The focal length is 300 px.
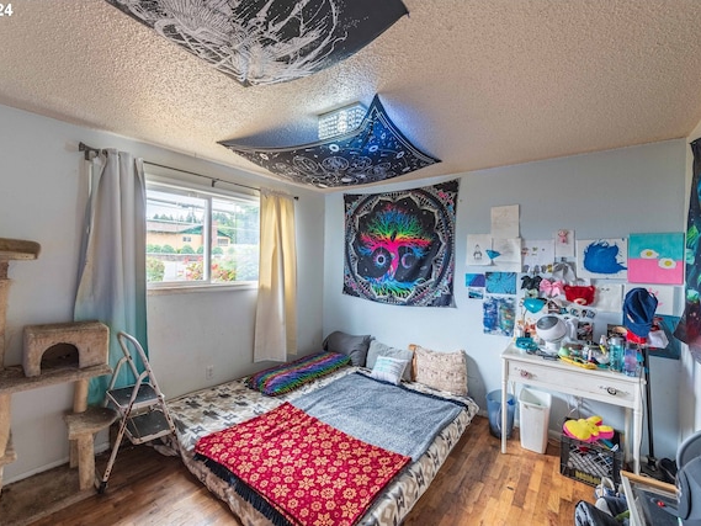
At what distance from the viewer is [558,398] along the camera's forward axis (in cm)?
229

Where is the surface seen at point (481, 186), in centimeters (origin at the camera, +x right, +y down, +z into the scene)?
(118, -69, 267)

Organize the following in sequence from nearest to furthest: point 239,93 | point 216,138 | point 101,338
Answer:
1. point 239,93
2. point 101,338
3. point 216,138

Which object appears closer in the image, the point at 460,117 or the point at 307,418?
the point at 460,117

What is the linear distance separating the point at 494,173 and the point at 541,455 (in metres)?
2.22

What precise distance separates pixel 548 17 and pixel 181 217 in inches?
105

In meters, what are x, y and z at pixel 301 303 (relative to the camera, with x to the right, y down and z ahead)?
(-0.58, 0.48, 3.50)

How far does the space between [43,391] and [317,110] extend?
2413 millimetres

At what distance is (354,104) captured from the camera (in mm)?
1604

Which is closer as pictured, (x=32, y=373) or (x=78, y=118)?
(x=32, y=373)

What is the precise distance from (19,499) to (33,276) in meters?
1.24

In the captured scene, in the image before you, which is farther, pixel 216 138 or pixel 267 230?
pixel 267 230

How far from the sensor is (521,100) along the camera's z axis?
1.52 metres

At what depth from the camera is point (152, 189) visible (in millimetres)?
2345

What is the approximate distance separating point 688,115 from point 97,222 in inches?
144

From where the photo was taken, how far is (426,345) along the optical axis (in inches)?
116

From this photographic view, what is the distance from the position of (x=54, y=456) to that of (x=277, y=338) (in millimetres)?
1665

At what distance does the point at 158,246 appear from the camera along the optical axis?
2392mm

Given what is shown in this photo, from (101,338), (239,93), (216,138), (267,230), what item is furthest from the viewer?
(267,230)

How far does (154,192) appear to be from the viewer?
238 cm

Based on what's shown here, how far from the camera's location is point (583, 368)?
187 cm

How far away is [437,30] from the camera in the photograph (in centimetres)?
106

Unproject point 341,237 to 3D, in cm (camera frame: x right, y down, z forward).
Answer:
(-10, -31, 357)
